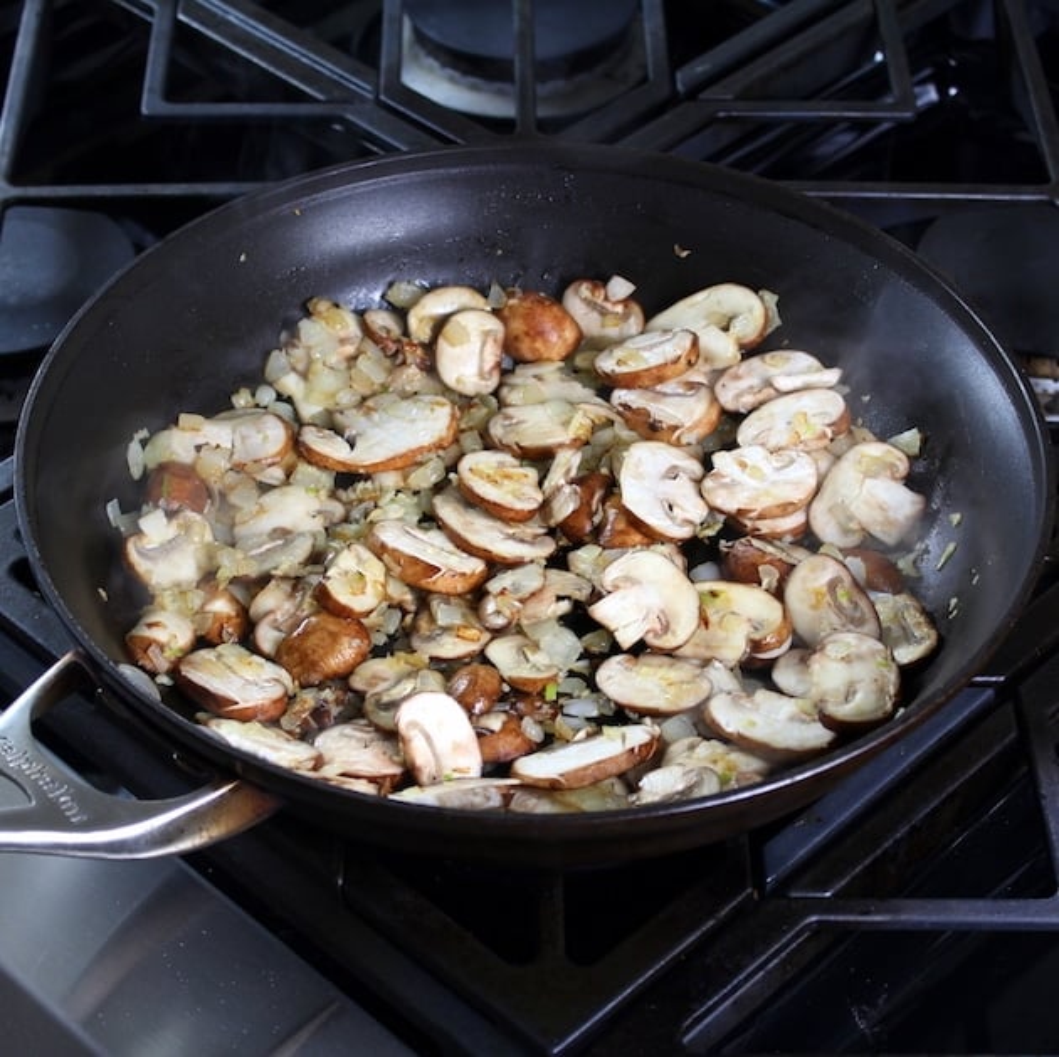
Tell me the actual length of the white mushroom slice at pixel 382,434.
(a) 0.048m
(b) 0.022m
Answer: a
